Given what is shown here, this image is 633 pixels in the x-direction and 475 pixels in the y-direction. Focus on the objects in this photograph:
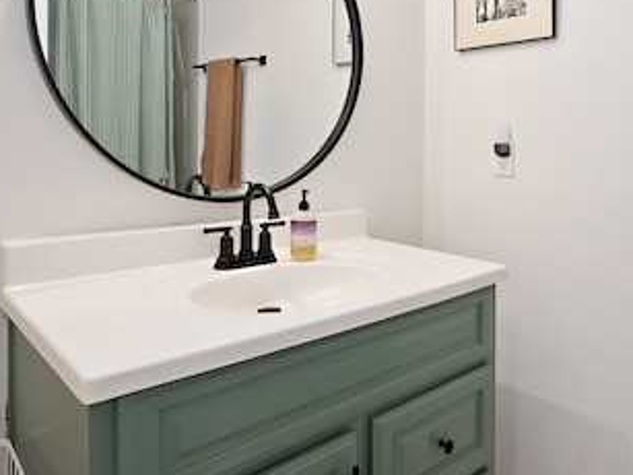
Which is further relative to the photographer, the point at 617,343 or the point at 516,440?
the point at 516,440

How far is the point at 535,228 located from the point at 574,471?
685mm

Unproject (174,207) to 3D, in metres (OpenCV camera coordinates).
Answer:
(-0.33, -0.08, 1.41)

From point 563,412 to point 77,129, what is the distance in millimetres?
1443

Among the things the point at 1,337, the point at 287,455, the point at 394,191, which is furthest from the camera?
the point at 394,191

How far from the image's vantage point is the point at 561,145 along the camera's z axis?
143 cm

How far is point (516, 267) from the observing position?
5.30 ft

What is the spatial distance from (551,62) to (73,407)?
4.40 feet

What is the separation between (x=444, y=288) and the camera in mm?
1131

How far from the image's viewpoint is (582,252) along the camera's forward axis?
1.43 m

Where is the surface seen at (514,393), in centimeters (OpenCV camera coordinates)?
(62, 47, 170)

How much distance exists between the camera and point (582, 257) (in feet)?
4.70

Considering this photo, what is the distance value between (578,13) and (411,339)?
3.21 ft

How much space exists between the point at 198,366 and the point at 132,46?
0.81m

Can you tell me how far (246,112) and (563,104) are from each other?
34.2 inches

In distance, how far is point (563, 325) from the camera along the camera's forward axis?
4.97ft

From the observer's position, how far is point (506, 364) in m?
1.72

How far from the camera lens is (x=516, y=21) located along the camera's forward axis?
148 cm

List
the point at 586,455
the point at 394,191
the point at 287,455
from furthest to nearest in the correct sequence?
the point at 394,191 > the point at 586,455 > the point at 287,455

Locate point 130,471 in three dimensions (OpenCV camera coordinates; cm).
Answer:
(-24, 31, 85)

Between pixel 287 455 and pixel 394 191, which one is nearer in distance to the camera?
pixel 287 455

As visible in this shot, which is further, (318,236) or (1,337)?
(318,236)

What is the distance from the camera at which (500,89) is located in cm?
158
